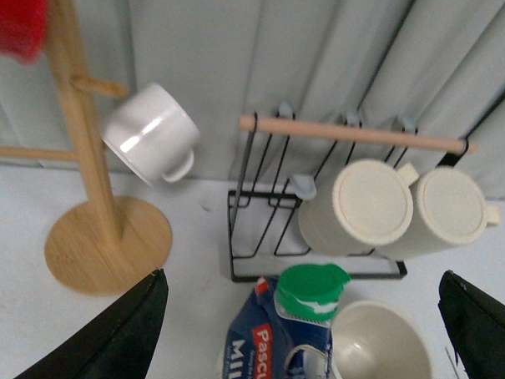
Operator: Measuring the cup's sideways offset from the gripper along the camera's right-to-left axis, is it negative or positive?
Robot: Positive.
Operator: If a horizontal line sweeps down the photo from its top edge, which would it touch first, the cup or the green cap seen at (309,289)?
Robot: The cup.
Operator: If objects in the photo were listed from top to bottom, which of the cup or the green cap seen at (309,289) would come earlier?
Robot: The cup.
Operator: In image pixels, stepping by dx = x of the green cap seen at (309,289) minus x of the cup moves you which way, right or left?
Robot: Right.
